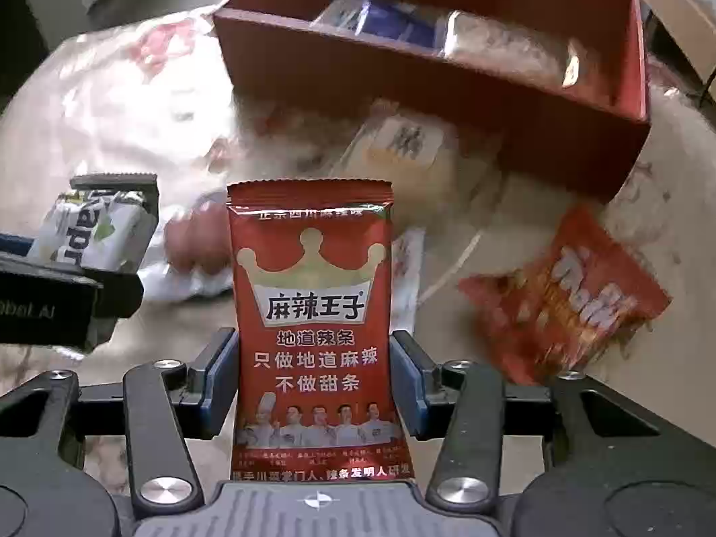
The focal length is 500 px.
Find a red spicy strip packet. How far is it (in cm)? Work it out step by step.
Position in the image: (316, 322)
Endpoints: (238, 333), (388, 330)
Span in pixels = √((388 − 238)² + (333 − 330)²) = 150 px
Actual span ≈ 3.9 cm
Distance = focal length × actual span ÷ span in pixels = 500 × 3.9 ÷ 150 = 13.0 cm
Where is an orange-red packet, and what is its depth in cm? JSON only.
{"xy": [564, 301], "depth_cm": 22.1}
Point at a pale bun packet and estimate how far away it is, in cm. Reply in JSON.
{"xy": [401, 149], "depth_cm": 25.3}
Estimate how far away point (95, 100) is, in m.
0.368
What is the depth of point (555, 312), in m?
0.217
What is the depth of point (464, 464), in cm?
6.2
